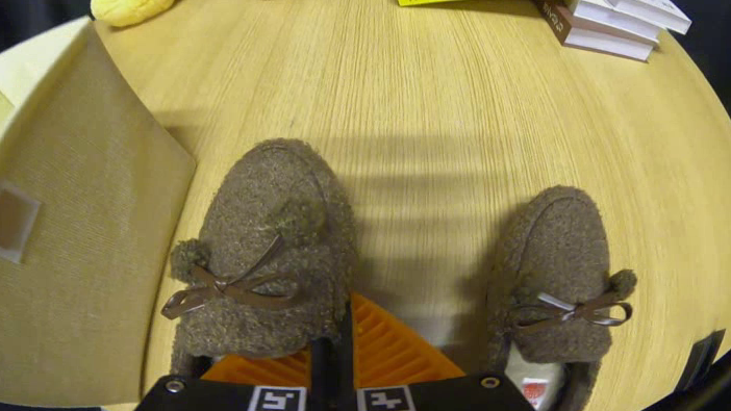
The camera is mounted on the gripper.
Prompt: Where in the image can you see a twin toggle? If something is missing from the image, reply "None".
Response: None

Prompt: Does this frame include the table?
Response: Yes

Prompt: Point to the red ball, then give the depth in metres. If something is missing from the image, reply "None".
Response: None

